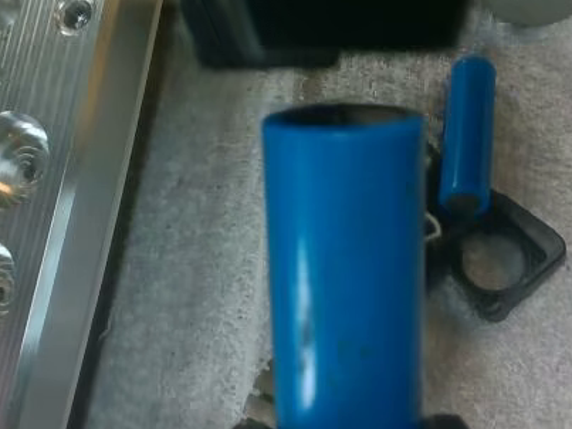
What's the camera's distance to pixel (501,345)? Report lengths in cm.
31.2 cm from the camera.
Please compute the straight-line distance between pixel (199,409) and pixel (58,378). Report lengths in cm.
About 5.7 cm, straight-line.
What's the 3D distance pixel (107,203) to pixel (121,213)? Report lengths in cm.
roughly 3.0 cm
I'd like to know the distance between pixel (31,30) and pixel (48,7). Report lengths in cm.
Approximately 1.2 cm.
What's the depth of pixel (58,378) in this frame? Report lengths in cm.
Estimated at 34.4 cm.
